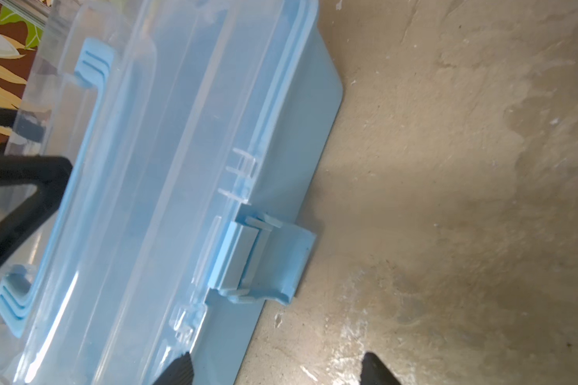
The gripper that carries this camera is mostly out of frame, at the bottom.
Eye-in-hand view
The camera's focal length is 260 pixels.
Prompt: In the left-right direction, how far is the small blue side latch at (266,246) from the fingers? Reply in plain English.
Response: Looks like 0.3 cm to the left.

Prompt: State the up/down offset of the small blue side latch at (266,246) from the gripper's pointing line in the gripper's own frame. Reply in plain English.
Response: About 1.7 cm up.

